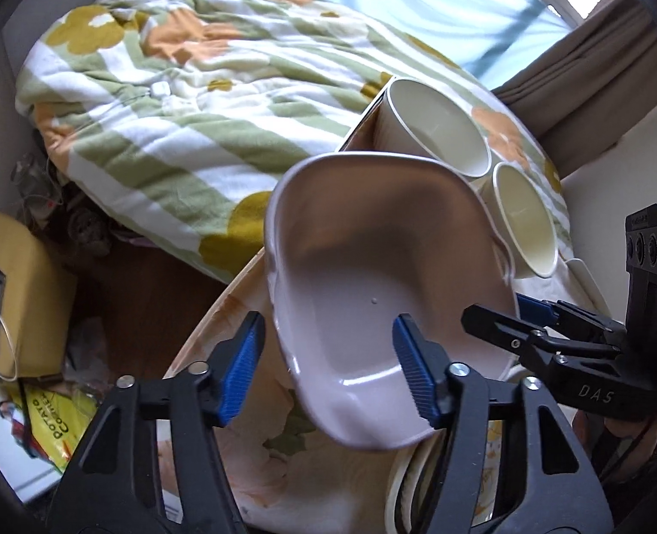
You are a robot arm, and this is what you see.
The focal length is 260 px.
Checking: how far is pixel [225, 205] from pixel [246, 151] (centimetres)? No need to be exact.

approximately 9 centimetres

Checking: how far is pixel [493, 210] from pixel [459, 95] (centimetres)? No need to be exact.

approximately 75 centimetres

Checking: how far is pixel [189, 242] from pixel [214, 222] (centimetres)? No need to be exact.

approximately 6 centimetres

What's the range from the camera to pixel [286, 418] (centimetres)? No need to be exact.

approximately 13 centimetres

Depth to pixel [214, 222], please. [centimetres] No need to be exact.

approximately 35 centimetres

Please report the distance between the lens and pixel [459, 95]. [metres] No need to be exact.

approximately 0.64 metres

